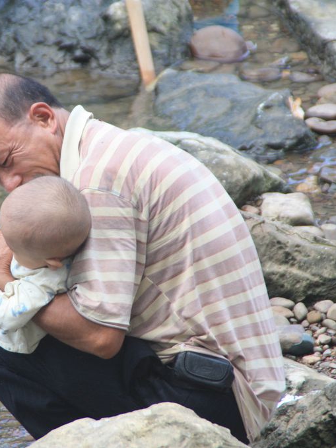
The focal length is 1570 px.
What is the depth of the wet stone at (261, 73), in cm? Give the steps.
Opposite edges: (240, 74), (282, 74)
Physical size ~ 33.5 cm
Size in the image = 282 - 240 = 42 px
Distance from the camera = focal length * physical size / size in the image = 1570 * 33.5 / 42 = 1252.3 cm
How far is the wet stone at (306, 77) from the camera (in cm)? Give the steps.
Opposite edges: (289, 76), (319, 79)
Physical size ~ 23.3 cm
Size in the image = sqrt((319 - 289)**2 + (79 - 76)**2) = 30 px
Distance from the camera = focal length * physical size / size in the image = 1570 * 23.3 / 30 = 1219.4 cm
